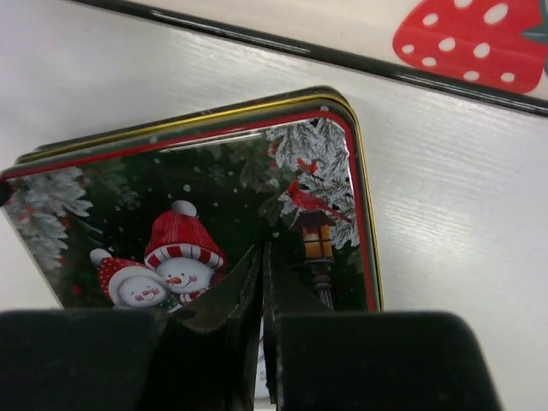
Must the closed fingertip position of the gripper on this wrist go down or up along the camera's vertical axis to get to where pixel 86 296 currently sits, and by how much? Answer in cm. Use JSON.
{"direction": "down", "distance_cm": 2.6}

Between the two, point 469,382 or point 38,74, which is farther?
point 38,74

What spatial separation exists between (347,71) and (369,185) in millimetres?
64

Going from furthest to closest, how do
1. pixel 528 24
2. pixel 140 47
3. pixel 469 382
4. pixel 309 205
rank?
pixel 140 47, pixel 528 24, pixel 309 205, pixel 469 382

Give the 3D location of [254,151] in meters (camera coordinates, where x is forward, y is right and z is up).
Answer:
(0.129, -0.008, 0.022)

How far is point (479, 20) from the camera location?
0.158 metres

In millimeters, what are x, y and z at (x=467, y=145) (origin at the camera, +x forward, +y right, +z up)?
(180, 103, 34)

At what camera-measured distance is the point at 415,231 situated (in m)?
0.201

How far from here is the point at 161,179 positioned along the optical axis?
140mm

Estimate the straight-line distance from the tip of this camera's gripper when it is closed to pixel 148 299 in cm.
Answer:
6.5

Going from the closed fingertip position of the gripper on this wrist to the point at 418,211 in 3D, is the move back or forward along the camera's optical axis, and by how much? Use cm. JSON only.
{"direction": "forward", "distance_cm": 4.8}

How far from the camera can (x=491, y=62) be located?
0.530 ft

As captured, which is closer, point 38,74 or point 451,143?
point 451,143

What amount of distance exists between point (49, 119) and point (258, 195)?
0.557 ft

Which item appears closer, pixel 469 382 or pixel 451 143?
pixel 469 382

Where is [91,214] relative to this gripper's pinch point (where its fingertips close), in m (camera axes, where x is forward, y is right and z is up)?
(0.004, -0.079, 0.016)

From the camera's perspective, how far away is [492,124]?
0.574 feet

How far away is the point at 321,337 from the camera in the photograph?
3.5 centimetres

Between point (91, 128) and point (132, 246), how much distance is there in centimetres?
10.3

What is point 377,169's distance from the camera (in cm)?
19.3

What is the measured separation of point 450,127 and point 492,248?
7.8 centimetres

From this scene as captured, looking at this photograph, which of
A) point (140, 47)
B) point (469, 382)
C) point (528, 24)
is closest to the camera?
point (469, 382)

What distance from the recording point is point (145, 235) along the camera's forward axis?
0.152 metres

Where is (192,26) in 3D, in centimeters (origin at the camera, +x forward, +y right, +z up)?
(17.1, -4.3, 9.3)

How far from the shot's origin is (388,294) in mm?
219

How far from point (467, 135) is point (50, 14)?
24.4 cm

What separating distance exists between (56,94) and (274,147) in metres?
0.167
